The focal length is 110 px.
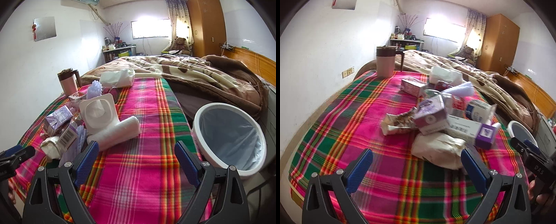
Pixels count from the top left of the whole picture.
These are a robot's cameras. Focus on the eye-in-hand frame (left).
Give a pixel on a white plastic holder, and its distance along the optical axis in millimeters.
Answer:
[99, 112], 179 millimeters

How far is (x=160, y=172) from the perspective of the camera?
14.1 centimetres

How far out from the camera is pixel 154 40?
212.9 cm

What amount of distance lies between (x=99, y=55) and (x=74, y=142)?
2.405m

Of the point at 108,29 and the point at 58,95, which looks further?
the point at 108,29

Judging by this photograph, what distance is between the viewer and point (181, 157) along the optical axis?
9.0cm

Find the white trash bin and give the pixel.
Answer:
(227, 136)

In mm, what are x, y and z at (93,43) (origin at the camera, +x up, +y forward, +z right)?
(1497, 1747, -876)

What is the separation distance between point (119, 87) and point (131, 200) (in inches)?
14.82

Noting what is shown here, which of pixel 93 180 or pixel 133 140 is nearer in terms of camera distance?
pixel 93 180

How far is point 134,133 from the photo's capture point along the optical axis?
0.199 meters

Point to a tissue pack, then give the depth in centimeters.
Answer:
(119,77), 38.7 centimeters

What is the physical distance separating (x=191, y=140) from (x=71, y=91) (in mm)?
530

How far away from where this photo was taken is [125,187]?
12.7 centimetres

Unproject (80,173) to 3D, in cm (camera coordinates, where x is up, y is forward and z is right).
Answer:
(-4.6, 6.6, -4.3)

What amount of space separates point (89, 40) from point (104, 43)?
601 mm

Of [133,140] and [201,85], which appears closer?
[133,140]

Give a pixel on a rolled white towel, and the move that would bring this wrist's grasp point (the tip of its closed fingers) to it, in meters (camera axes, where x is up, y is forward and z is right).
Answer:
(117, 133), offset (0.005, 0.052, -0.032)

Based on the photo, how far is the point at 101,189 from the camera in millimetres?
124

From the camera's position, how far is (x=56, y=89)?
114.9 cm

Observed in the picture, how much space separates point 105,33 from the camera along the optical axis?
6.772 feet
